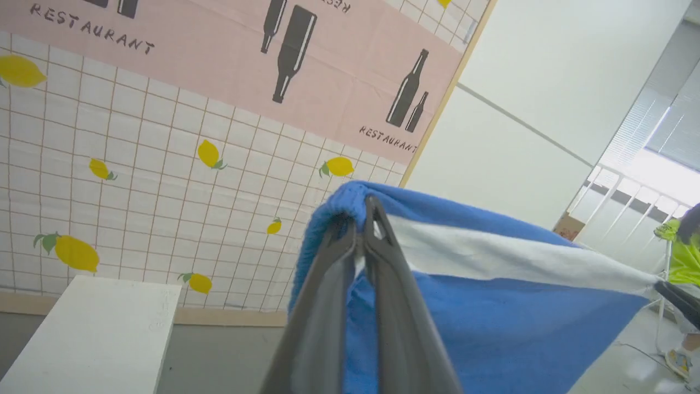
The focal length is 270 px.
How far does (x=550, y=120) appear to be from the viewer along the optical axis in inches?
40.05

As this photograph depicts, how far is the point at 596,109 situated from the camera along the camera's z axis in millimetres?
1076

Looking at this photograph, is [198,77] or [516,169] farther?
[516,169]

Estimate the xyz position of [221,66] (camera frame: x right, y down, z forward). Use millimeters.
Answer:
(-237, -240, 477)

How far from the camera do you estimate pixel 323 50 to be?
52.4 cm

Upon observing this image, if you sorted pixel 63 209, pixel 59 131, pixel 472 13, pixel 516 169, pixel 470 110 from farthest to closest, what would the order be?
pixel 516 169 > pixel 470 110 > pixel 472 13 > pixel 63 209 > pixel 59 131

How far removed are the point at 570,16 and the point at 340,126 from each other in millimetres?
885

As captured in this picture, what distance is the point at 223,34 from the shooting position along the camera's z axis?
1.492 ft

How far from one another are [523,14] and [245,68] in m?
0.825

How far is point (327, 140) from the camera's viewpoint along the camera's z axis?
614mm

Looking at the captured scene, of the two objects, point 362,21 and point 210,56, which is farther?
point 362,21

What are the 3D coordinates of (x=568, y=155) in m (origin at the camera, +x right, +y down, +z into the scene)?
(0.976, -0.187, 1.172)

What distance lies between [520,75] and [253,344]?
1.188m

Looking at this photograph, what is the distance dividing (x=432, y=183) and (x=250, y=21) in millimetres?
753

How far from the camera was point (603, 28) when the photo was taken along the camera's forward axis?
2.932ft

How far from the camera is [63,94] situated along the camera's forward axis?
0.415 meters

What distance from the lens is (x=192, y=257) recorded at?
635 mm
